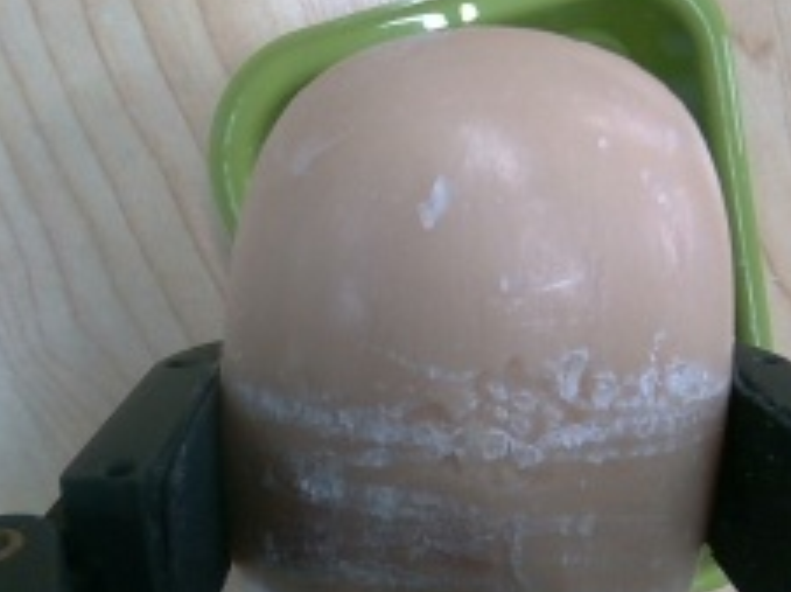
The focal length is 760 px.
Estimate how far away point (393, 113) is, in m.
0.07
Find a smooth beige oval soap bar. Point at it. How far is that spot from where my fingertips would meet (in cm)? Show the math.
Where the fingertips would meet: at (482, 415), depth ≈ 11.2 cm
Smooth beige oval soap bar: at (477, 352), depth ≈ 7.2 cm
Forward = object depth - fingertip depth = 7.2 - 11.2 = -4.0 cm
Right of the fingertips ≈ -0.4 cm
Down from the fingertips ≈ -0.8 cm
Distance = √(forward² + right² + down²) = √((-4.0)² + (-0.4)² + (-0.8)²) = 4.1 cm
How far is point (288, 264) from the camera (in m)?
0.08
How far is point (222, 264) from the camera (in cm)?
16.5
